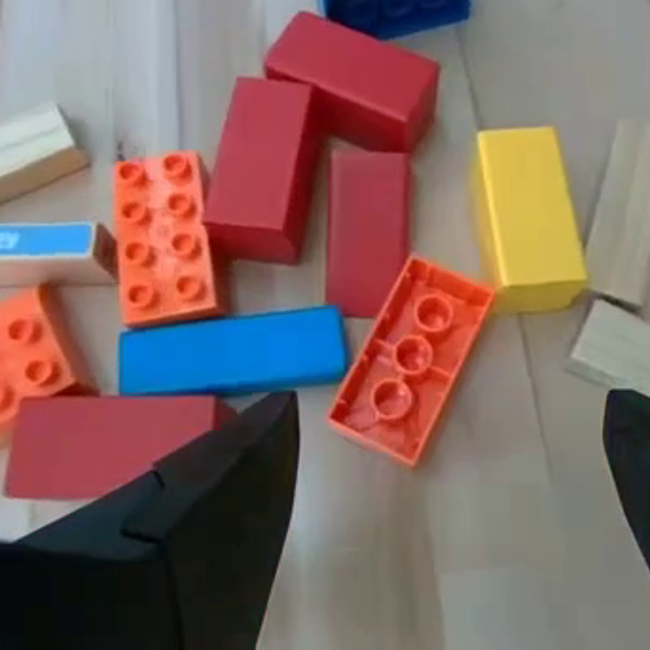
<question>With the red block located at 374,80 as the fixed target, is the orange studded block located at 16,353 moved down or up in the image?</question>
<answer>Up</answer>
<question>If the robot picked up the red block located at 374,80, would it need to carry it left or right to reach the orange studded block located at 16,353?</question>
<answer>Left</answer>
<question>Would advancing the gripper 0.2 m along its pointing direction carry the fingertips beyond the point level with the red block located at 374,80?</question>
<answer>Yes</answer>
